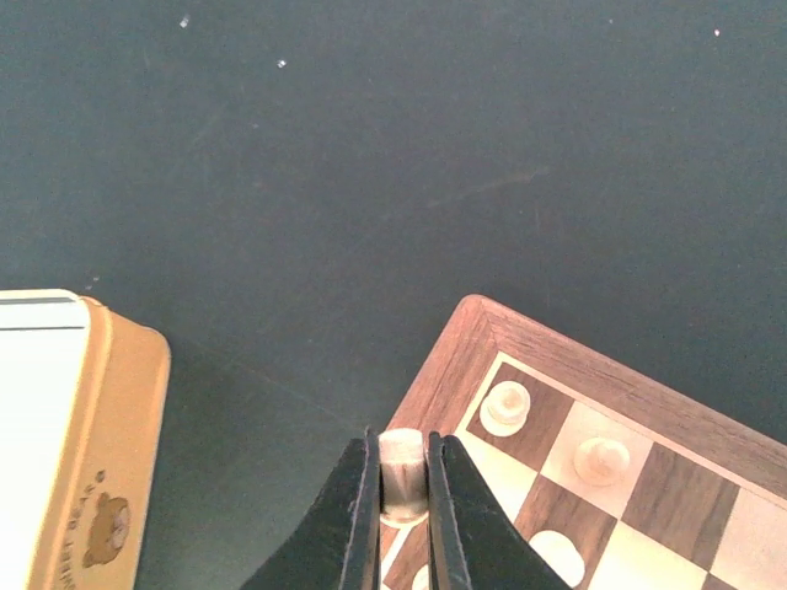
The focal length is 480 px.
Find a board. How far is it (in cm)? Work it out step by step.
Location: (692, 519)
Endpoints: (570, 540), (650, 380)
Size in the image = sqrt((650 - 570)**2 + (540 - 380)**2) = 179 px
Physical size ~ 6.5 cm
Distance from the camera = focal length * physical size / size in the image = 480 * 6.5 / 179 = 17.4 cm
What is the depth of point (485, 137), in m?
0.257
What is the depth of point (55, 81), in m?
0.317
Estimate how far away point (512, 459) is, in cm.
17.6
